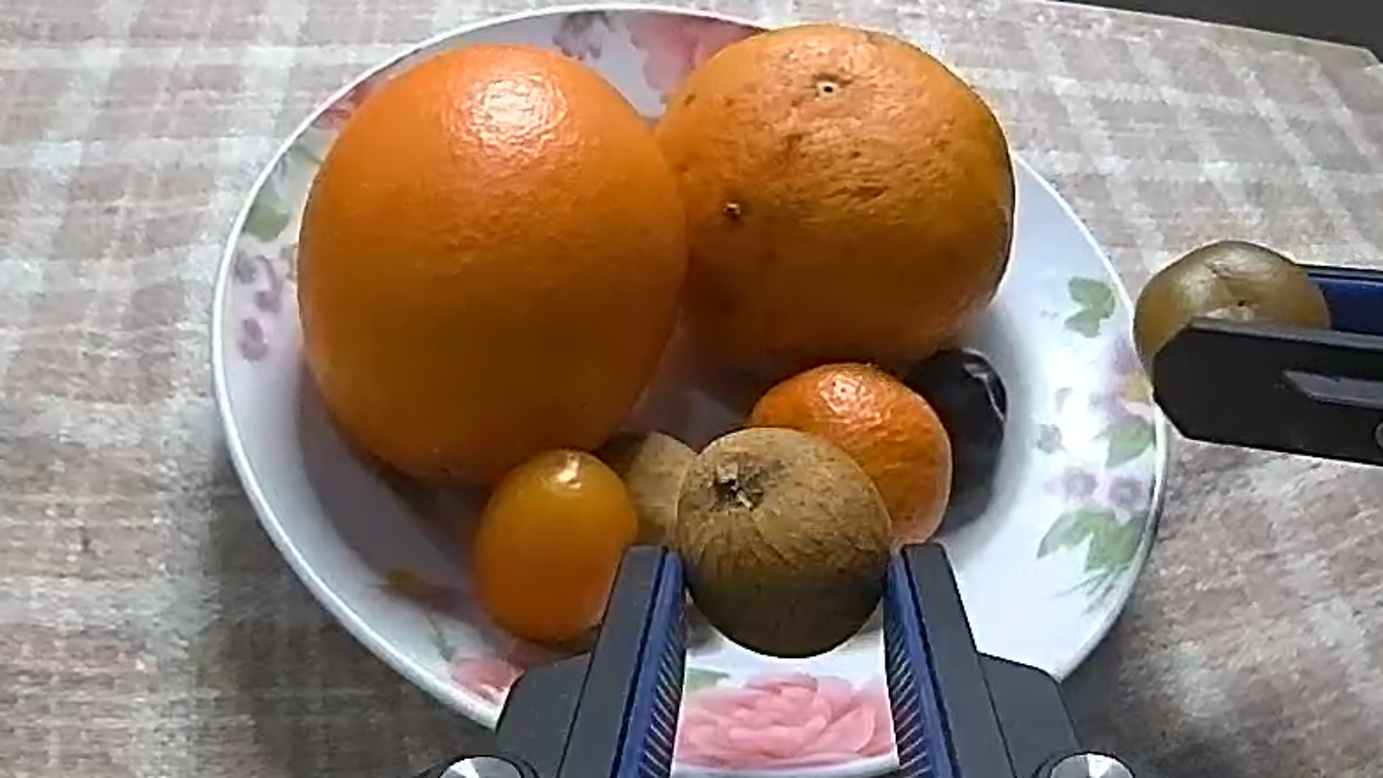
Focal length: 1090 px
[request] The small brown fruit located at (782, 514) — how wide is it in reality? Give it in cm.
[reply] 2.4 centimetres
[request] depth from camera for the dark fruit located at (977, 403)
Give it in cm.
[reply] 20.3 centimetres
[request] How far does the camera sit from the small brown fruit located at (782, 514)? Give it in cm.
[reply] 11.7 centimetres
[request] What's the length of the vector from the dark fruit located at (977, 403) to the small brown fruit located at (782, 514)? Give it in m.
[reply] 0.094 metres
